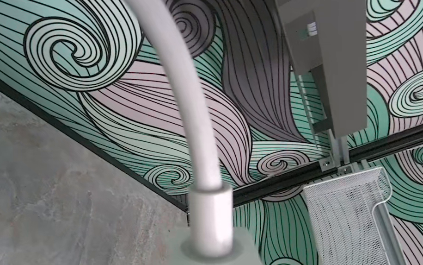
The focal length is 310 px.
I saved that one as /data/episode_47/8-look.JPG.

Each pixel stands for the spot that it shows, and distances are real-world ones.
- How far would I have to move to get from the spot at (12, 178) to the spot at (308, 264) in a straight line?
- Straight line: 0.569 m.
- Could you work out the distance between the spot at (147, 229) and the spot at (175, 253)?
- Best guess: 0.532 m.
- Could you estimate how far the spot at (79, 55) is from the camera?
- Roughly 0.435 m from the viewpoint.
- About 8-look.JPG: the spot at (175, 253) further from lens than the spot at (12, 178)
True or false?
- false
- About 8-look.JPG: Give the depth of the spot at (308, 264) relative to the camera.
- The spot at (308, 264) sits about 0.643 m away.
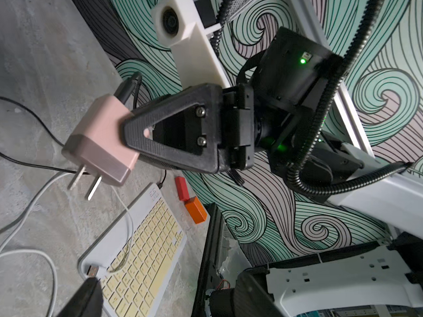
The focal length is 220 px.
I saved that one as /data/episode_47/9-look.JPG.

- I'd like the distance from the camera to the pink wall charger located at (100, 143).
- Roughly 0.127 m from the viewpoint.
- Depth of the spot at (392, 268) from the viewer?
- 0.377 m, roughly.
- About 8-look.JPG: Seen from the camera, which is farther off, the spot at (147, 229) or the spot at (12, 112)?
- The spot at (147, 229), it's more distant.
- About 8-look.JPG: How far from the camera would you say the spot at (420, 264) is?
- Looks like 0.560 m.
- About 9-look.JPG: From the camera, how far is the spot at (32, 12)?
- 0.354 m.
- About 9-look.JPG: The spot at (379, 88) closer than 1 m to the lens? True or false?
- true
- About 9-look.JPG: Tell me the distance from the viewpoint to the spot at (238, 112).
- Maybe 0.187 m.
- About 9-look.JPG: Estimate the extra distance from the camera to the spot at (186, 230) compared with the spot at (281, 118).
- Roughly 0.272 m farther from the camera.
